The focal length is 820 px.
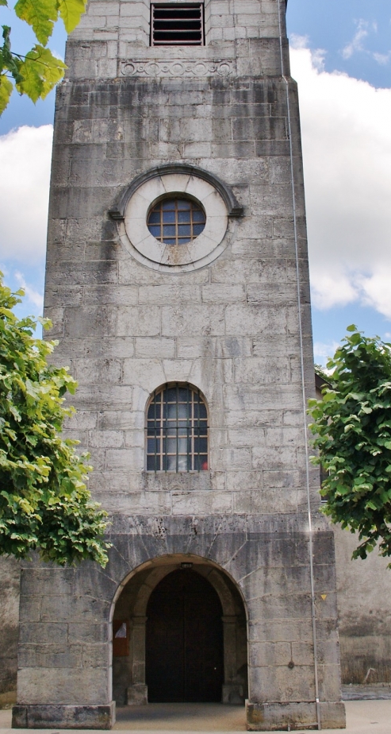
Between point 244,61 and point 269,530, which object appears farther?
point 244,61

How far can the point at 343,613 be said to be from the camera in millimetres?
16700

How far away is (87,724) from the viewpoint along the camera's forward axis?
12826 mm

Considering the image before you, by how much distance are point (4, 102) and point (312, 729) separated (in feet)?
38.0

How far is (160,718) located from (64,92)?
11.5 metres

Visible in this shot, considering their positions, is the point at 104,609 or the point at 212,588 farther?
the point at 212,588

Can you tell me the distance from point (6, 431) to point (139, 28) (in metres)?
11.1

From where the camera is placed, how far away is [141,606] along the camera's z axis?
16.6 m

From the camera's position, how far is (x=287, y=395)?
46.0 feet

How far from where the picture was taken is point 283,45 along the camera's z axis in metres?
15.9

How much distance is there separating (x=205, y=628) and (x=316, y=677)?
4.51 metres

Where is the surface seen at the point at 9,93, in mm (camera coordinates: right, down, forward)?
(-845, -1243, 3675)

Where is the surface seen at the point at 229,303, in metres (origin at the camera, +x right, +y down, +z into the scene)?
(0.60, -1.14, 14.51)

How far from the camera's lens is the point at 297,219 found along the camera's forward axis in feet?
49.1

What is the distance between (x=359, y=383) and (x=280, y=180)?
19.9 feet

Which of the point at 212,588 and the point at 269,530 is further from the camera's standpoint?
the point at 212,588

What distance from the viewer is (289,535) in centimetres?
1341

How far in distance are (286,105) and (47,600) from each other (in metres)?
9.84

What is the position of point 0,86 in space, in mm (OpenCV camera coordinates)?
(-864, -1237, 3574)

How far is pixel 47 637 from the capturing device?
13171mm

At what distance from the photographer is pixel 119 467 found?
13788mm
